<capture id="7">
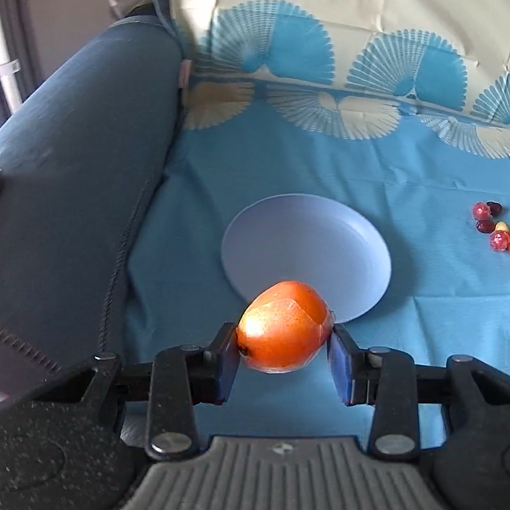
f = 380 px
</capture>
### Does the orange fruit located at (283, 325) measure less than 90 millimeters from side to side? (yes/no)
Yes.

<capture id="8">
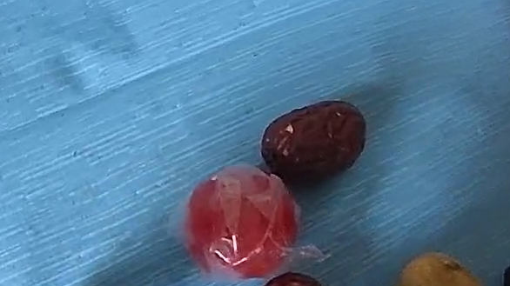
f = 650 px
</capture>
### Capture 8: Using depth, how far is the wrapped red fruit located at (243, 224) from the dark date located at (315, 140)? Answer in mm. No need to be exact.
Close to 38 millimeters.

